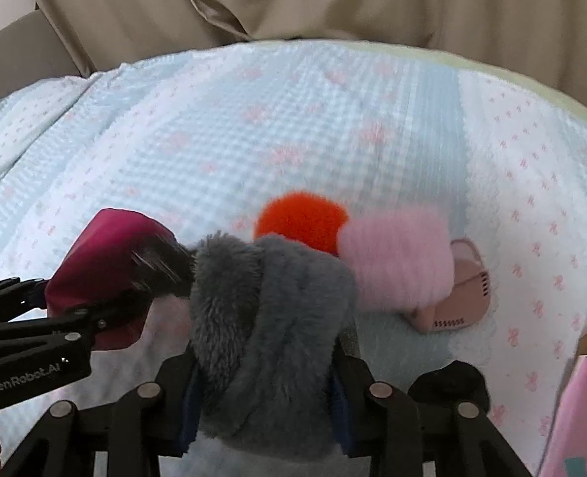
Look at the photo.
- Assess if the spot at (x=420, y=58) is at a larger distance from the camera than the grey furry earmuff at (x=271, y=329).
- yes
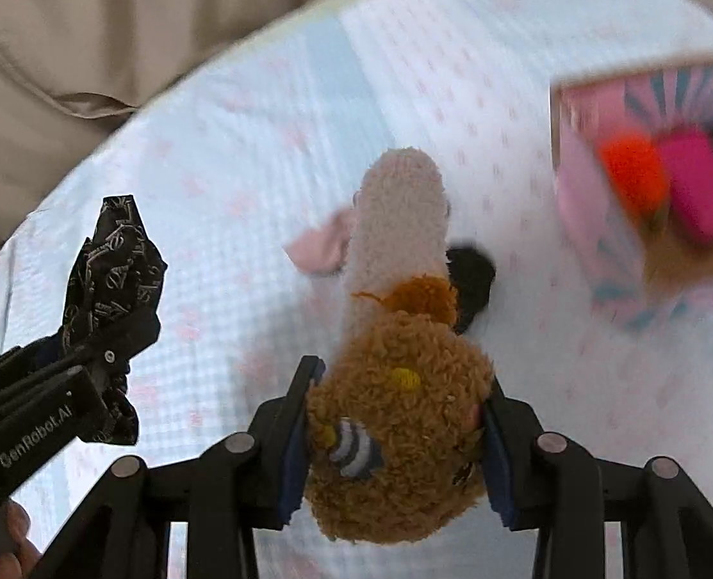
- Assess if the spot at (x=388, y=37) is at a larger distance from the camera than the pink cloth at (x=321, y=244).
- yes
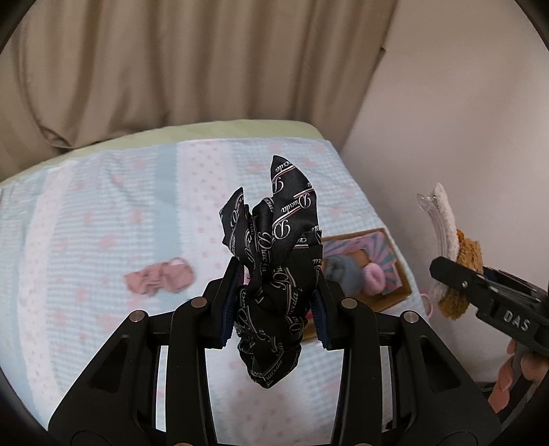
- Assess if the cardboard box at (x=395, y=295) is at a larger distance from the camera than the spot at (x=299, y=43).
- no
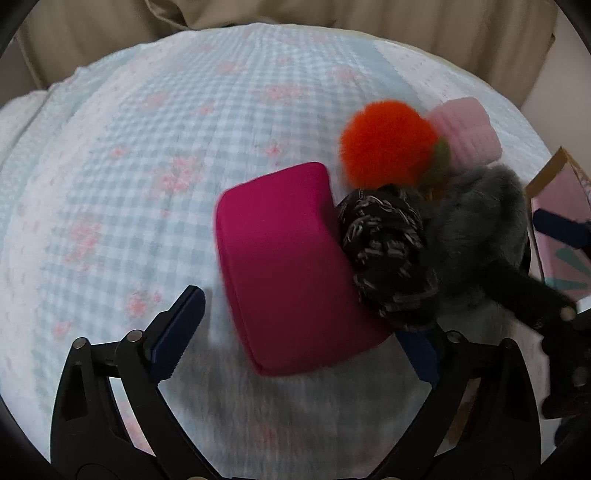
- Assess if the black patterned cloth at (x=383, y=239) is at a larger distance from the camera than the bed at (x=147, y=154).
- no
